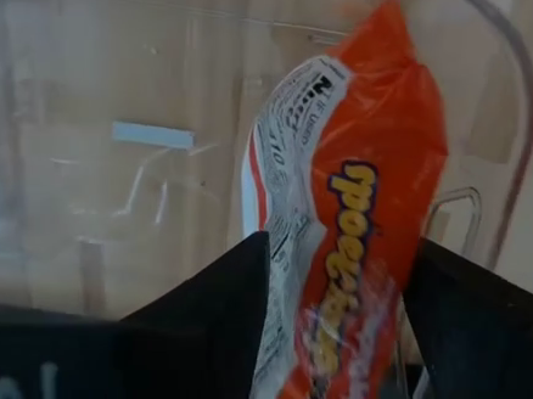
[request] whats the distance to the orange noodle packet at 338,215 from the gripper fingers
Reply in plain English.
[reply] The gap from the gripper tips to the orange noodle packet at 338,215 is around 23 mm.
